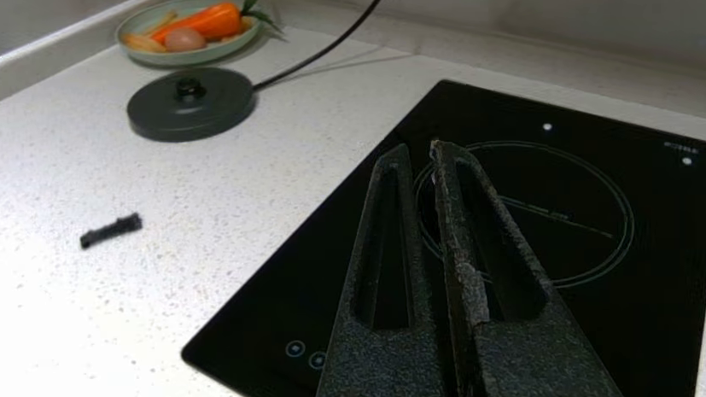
Guess how far the point at (x=121, y=303) is from the lens.
=> approx. 0.433 m
Tell me the distance between the camera and the point at (x=36, y=16).
=> approx. 0.696 m
Is distance camera to the point at (x=551, y=164) smaller than 1.2 m?
=> yep
what's the real distance the point at (x=96, y=343) to the point at (x=121, y=303)
=> approx. 0.036 m
Depth ordering question: the point at (x=271, y=2) in front of the point at (x=659, y=113) relative to the camera?
=> nope
Determine whether the point at (x=24, y=331) is positioned at a distance of less than 0.22 m from the camera.
=> nope
Depth estimate for the point at (x=96, y=343), please.
=> approx. 0.406 m
